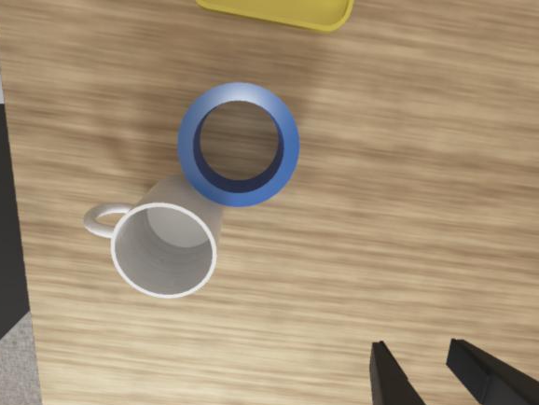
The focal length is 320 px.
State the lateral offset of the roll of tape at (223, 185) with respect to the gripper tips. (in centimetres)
Left 6.7 cm
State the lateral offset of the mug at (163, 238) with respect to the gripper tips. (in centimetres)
Left 13.3 cm
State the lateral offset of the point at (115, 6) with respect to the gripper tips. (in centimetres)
Left 15.7 cm
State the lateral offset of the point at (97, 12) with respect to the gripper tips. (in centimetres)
Left 17.3 cm
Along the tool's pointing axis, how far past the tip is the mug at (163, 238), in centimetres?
Roughly 24.2 cm
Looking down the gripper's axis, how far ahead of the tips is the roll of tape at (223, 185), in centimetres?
Roughly 21.0 cm
